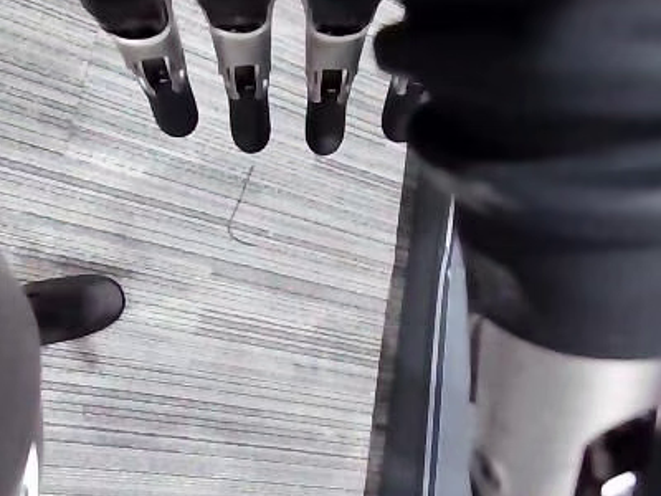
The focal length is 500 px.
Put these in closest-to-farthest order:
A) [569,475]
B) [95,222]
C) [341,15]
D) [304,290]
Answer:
[569,475]
[341,15]
[95,222]
[304,290]

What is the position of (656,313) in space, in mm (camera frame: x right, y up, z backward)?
(43, -9, -69)

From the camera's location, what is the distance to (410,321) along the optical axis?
0.660m

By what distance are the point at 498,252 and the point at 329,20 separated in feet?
0.284

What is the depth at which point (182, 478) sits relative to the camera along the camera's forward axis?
1.769ft

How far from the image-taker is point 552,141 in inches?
2.44

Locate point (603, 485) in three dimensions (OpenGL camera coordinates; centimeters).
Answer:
(4.6, -4.0, -8.6)

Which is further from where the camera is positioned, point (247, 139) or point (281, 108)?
point (281, 108)

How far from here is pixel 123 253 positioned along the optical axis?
1.835 feet

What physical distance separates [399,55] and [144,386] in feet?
1.797

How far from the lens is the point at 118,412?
0.525 metres

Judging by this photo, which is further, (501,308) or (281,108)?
(281,108)

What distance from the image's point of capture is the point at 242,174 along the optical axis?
642 mm

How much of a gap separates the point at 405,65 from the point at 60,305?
0.499 metres

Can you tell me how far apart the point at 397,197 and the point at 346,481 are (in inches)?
15.50

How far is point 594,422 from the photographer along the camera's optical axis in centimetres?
8.0

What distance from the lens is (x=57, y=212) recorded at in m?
0.537

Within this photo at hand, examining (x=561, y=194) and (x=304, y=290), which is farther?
(x=304, y=290)

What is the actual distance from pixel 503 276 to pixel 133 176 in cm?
57.5

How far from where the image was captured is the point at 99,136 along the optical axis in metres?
0.573

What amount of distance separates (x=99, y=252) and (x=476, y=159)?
55.6 cm

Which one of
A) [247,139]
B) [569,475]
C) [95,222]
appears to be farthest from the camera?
[95,222]

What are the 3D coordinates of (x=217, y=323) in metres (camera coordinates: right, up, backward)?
(-0.136, -0.090, -0.591)
